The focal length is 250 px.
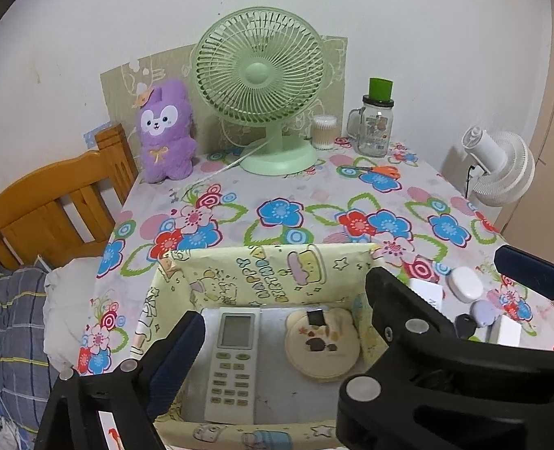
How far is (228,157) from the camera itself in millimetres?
576

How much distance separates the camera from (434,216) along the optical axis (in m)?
0.376

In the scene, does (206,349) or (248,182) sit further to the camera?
(248,182)

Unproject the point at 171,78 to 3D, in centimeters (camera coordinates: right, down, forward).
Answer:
(-24.6, -33.7, 46.8)

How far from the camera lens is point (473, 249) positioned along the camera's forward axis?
0.312 metres

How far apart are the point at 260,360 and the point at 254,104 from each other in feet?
1.178

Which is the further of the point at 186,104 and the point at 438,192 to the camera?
the point at 186,104

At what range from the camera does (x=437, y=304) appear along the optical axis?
0.226 meters

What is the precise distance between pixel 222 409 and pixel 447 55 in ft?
3.072

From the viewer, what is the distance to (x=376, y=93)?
456 mm

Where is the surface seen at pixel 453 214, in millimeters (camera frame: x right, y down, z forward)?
(321, -26, 378)

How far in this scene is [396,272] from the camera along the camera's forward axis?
29.5 centimetres

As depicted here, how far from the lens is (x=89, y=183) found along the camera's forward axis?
52.7 centimetres

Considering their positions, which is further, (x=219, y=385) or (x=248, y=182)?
(x=248, y=182)

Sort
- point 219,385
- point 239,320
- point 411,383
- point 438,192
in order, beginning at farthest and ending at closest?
point 438,192 > point 239,320 > point 219,385 > point 411,383

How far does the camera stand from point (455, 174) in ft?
2.630

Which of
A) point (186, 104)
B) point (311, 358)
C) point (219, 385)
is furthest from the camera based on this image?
point (186, 104)

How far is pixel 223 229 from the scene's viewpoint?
0.381m

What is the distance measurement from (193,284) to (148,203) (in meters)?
0.304

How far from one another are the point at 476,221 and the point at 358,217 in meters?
0.245

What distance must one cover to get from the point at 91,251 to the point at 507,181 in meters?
1.320

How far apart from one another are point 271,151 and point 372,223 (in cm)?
27.0

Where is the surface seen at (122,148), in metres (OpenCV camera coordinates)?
(-0.372, -0.188, 0.501)
